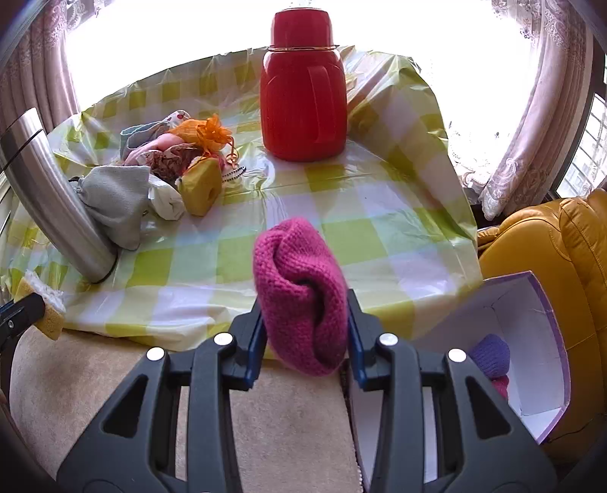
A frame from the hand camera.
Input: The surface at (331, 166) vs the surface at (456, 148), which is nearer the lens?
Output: the surface at (331, 166)
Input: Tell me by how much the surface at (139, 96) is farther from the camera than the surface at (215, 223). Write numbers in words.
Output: seven inches
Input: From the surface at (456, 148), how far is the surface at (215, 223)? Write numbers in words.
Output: thirty-eight inches
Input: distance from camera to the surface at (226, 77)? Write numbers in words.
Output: nineteen inches
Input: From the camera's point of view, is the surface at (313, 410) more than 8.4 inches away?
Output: no
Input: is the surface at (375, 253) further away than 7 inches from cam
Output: yes
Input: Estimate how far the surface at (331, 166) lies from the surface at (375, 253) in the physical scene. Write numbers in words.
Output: six inches
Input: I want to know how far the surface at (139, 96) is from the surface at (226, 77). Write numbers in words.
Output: ten inches
